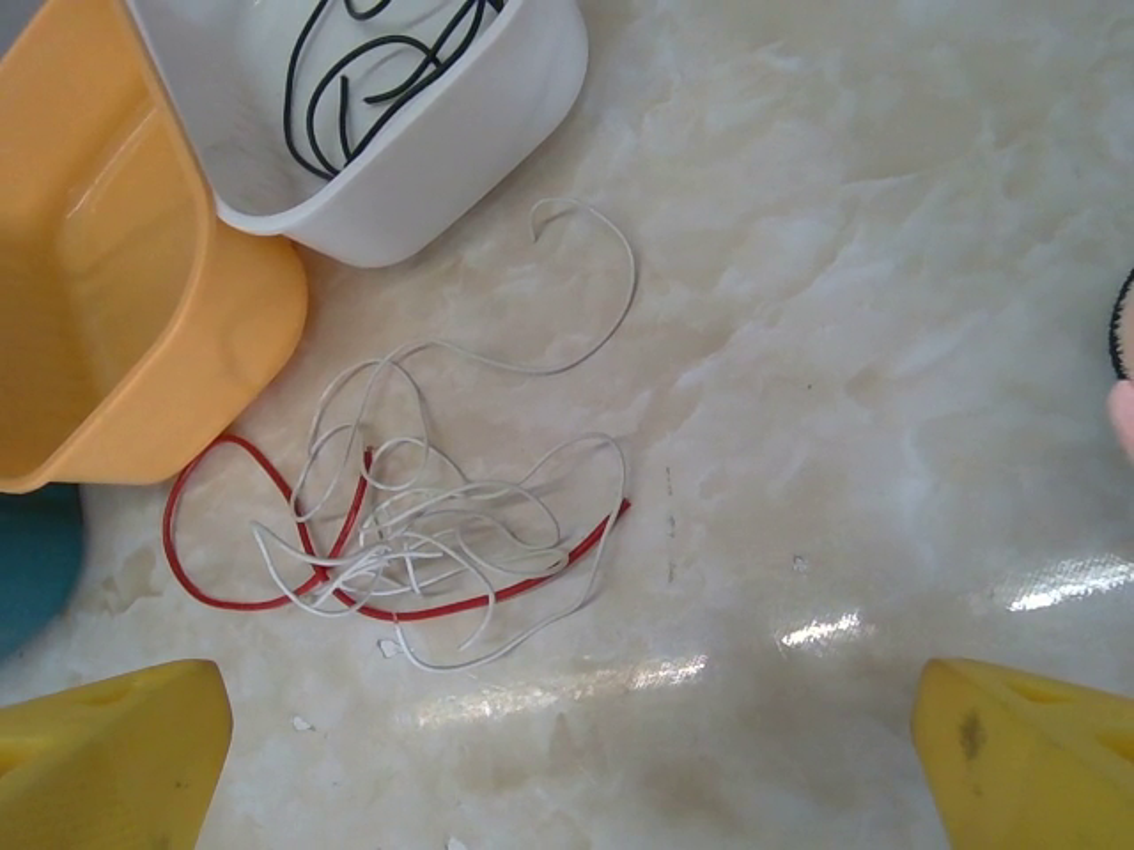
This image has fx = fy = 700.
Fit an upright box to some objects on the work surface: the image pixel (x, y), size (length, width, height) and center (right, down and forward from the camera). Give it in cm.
- white wire: [434, 528], [19.2, 12.5, 3.1], [-3.8, 1.1, 25.0] cm

